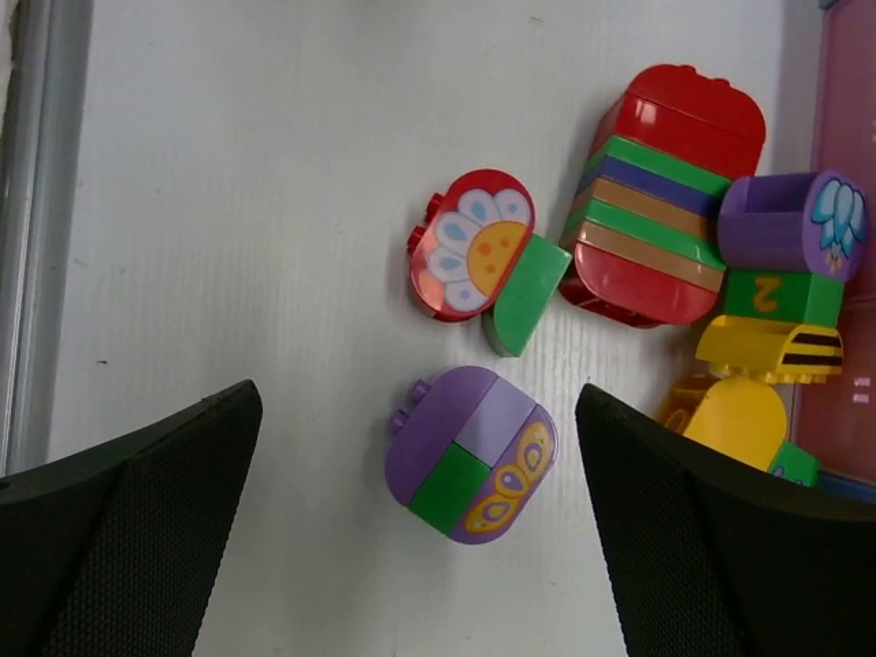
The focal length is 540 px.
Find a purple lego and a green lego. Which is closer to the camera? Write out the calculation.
Purple lego: at (795, 222), depth ≈ 19.1 cm
Green lego: at (518, 308), depth ≈ 21.6 cm
Comparison: 19.1 < 21.6
Closer: purple lego
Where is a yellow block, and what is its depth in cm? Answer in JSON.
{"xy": [734, 416], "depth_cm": 21.9}
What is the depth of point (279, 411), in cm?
23.8
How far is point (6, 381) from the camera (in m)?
0.232
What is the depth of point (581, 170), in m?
0.252
